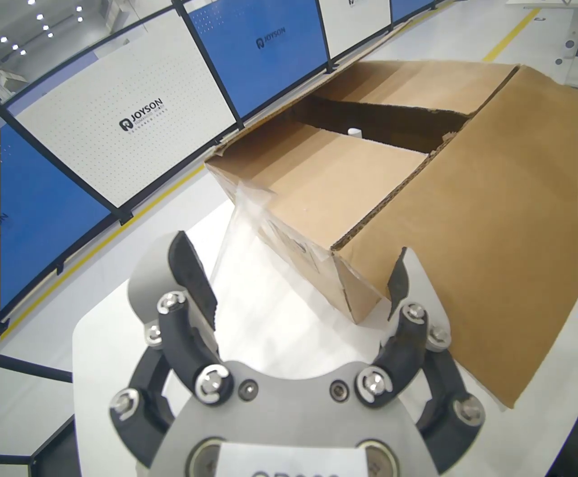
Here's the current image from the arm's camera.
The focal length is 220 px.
Please report how much more distance separates the camera from pixel (477, 39) than from pixel (205, 353). Answer in cm. Return JSON.
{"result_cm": 199}

Can you estimate how far pixel (477, 39) is from pixel (493, 245)? Answer in cm. Return JSON.
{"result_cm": 348}

In this image, which is closer: pixel (164, 77) or pixel (133, 342)? Return JSON.
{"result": "pixel (133, 342)"}

